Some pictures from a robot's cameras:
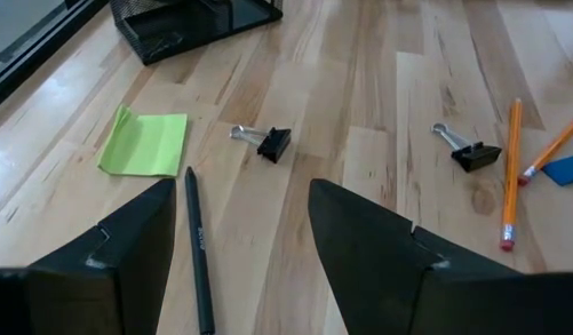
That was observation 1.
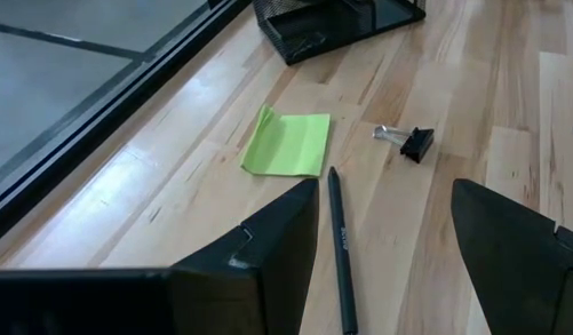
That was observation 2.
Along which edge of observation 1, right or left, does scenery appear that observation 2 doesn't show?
right
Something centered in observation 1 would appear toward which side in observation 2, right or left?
right
